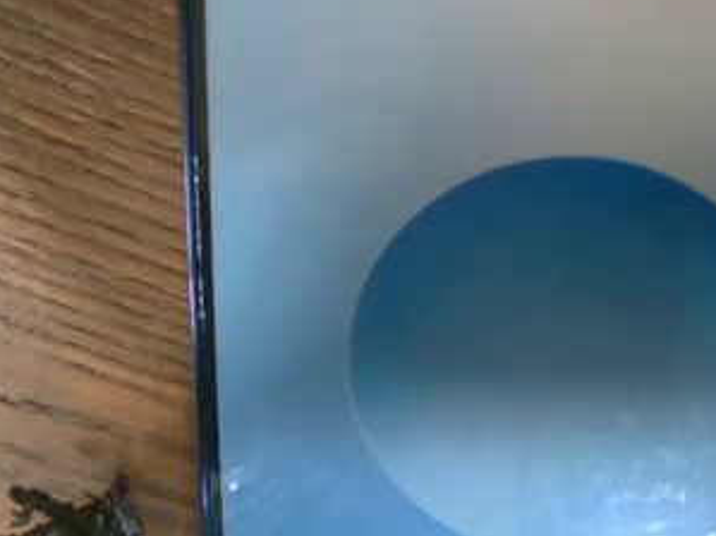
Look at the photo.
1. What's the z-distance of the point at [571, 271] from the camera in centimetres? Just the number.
7.4
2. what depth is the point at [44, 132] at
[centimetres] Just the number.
8.9
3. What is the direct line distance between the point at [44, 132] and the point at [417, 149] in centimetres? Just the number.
4.1
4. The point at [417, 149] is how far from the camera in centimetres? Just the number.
7.4
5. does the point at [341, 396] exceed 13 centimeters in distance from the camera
No.
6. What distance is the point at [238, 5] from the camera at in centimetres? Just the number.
7.4
